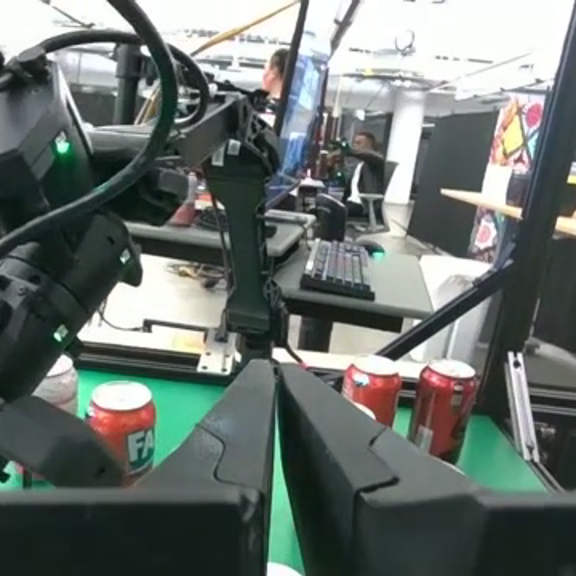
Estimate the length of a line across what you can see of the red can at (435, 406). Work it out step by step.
Actual size ≈ 6.1 cm
Edges: (415, 402), (469, 415)
Size in the image = √((469 − 415)² + (415 − 402)²) = 56 px
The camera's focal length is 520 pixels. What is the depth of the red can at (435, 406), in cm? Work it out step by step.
Distance from the camera = focal length × actual size / size in the image = 520 × 6.1 / 56 = 56.6 cm
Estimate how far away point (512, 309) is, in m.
0.722
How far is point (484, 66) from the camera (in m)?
4.711
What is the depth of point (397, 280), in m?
1.242
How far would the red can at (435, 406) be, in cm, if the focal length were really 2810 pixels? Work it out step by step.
Distance from the camera = focal length × actual size / size in the image = 2810 × 6.1 / 56 = 306.1 cm
